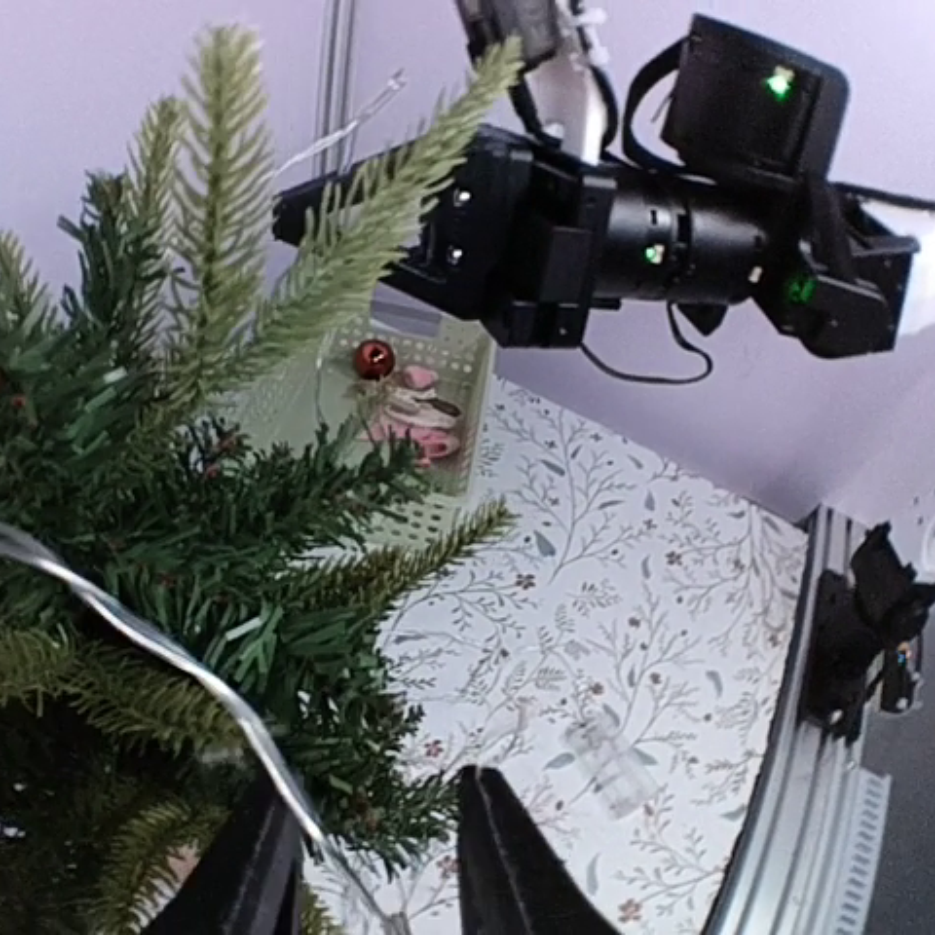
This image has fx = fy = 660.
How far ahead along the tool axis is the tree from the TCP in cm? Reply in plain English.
The gripper's remaining advance to be level with the tree is 3.9 centimeters.
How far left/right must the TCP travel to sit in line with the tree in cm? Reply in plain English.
The lateral offset of the tree from the gripper fingertips is 10.8 centimeters left.
